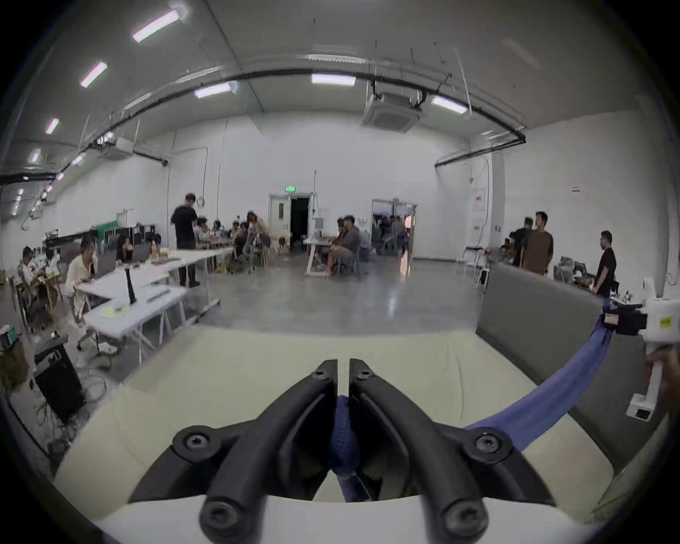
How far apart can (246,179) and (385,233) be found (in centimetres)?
528.5

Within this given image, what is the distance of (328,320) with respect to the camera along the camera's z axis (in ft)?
7.944

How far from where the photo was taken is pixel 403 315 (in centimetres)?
266.9

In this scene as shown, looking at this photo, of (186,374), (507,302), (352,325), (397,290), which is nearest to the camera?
(186,374)

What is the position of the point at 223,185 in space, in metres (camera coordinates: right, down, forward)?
(-4.141, -3.101, 5.941)

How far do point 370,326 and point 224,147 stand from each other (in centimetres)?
762.9

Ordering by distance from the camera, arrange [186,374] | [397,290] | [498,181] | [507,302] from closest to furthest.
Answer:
[186,374] → [507,302] → [397,290] → [498,181]

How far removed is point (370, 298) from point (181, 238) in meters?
3.416

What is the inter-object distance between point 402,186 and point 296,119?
4.531 metres

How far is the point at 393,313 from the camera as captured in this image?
8.929 ft

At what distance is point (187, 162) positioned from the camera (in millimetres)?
5490

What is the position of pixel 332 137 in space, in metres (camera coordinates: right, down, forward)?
(-0.263, -4.666, 5.950)

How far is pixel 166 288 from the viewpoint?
3.192 feet

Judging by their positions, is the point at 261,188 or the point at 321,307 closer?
the point at 321,307

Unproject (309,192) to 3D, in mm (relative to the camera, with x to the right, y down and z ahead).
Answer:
(-1048, -2667, 6356)

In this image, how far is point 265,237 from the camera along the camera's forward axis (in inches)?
192.43

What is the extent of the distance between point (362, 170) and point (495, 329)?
658.7 cm

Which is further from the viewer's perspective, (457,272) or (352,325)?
(457,272)

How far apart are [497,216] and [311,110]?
7754 mm

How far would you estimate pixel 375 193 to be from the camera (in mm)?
6558

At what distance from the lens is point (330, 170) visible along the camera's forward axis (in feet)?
20.493

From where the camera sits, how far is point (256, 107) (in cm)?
470.5

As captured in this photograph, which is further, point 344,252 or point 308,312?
point 344,252
